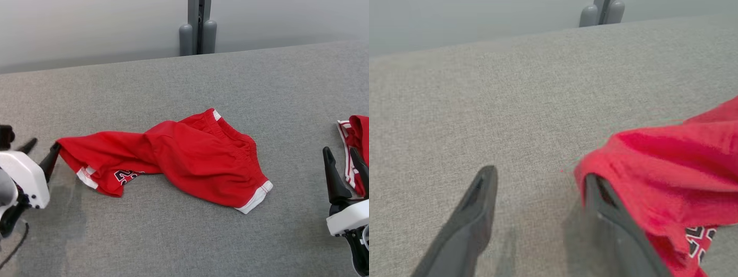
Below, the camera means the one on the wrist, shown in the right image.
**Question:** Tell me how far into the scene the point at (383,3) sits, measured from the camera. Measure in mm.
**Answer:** Looks like 467 mm.

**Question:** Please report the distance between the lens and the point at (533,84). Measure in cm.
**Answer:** The camera is 26.6 cm from the point at (533,84).

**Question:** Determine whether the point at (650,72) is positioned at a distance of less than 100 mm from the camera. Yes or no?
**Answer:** no

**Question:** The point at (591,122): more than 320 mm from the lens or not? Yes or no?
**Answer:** no

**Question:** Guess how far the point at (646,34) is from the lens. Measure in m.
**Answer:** The depth is 0.342 m.

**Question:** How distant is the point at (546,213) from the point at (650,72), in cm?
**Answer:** Roughly 19.4 cm in a straight line.

